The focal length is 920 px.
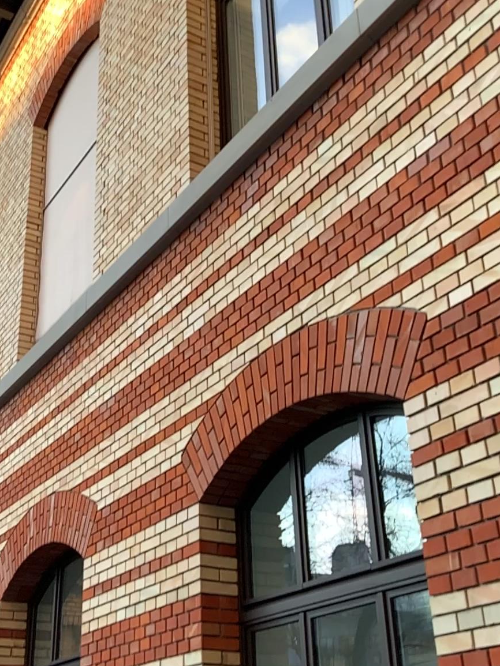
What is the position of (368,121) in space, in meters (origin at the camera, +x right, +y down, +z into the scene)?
(0.56, -1.01, 4.39)

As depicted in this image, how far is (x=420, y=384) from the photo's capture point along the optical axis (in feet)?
12.3

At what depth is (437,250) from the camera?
382 centimetres

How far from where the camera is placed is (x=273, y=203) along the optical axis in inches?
195

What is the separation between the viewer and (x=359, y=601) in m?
4.13

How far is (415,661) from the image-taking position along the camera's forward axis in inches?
149

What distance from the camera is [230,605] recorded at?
4887 mm

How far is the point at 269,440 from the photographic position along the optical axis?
4.75 m

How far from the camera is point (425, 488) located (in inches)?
143

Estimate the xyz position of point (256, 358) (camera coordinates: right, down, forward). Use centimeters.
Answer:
(3, 14, 488)

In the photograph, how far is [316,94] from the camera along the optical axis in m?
4.82

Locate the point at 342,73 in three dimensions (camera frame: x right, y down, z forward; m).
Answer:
(0.47, -1.31, 4.65)
